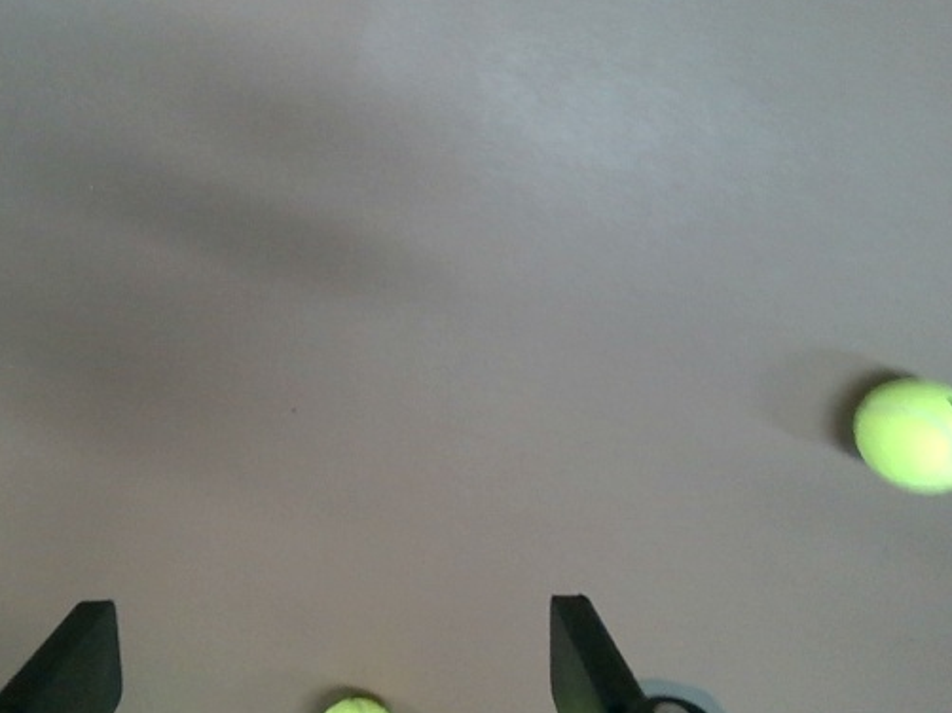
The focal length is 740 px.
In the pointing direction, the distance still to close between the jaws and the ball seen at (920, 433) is 26.5 cm.
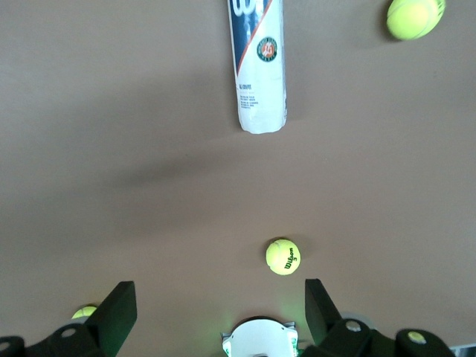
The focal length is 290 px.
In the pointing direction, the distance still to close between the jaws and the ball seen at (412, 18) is 24.6 cm.
